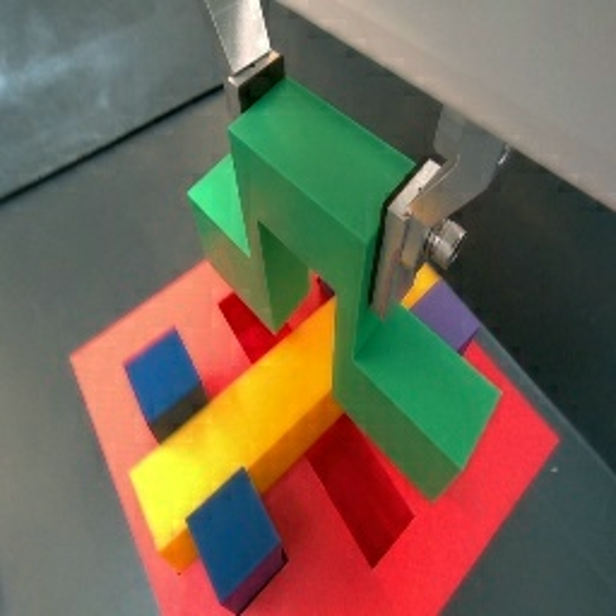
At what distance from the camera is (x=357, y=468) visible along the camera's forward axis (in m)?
0.259

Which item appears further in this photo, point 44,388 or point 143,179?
point 143,179

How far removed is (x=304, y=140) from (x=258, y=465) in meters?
0.125

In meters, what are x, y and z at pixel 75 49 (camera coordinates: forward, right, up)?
(0.401, -0.243, 0.209)

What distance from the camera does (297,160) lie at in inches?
5.09

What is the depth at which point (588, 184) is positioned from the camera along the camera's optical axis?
2.42 inches

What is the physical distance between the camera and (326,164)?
0.418 ft

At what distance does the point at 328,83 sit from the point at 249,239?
273 millimetres

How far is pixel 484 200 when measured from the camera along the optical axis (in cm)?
28.5

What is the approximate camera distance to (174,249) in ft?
1.187

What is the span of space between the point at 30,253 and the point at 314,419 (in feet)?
1.036

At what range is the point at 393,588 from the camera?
0.197 m

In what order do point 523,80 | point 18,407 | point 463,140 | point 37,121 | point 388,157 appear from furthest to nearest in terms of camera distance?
point 37,121
point 18,407
point 388,157
point 463,140
point 523,80

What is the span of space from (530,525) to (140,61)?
0.505 m

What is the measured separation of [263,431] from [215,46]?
0.135 meters

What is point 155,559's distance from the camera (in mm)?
202

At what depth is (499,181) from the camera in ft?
0.884

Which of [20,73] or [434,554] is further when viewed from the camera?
[20,73]

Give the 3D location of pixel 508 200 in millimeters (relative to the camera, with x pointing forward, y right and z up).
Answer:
(270, 150, 58)

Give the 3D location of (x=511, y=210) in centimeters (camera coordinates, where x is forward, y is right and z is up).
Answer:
(27.1, 15.3, 5.3)

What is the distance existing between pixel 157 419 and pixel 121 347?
92 millimetres

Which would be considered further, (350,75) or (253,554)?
(350,75)

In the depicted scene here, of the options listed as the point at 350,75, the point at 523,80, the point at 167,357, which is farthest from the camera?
the point at 350,75
